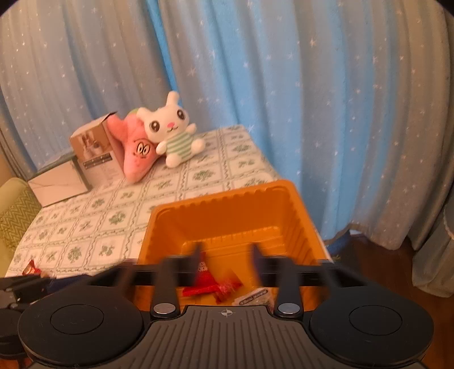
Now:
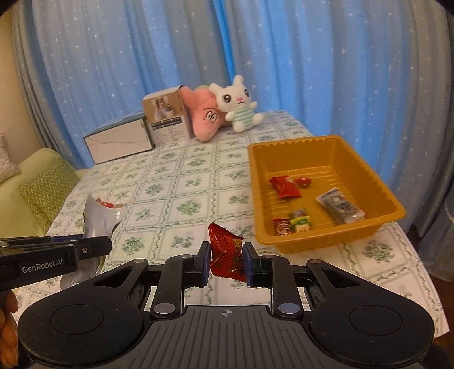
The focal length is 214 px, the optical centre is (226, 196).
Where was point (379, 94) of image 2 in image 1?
[362, 93]
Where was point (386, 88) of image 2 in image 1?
[371, 84]
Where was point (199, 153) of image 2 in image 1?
[124, 201]
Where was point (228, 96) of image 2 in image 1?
[156, 124]
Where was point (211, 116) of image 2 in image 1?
[142, 148]
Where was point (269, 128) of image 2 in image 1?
[212, 157]
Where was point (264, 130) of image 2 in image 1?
[205, 161]
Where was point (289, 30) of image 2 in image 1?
[241, 24]
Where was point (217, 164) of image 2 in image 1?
[134, 223]
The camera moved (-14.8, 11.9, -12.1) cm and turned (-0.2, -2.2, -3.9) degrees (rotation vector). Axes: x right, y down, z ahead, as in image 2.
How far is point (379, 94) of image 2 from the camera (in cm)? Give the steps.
Match in image 1: (362, 93)
Lens distortion: too large to triangulate
Depth by eye ≈ 68.2 cm
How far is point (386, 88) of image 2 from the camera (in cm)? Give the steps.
Match in image 1: (371, 84)
Lens distortion: too large to triangulate
Depth by eye ≈ 65.1 cm
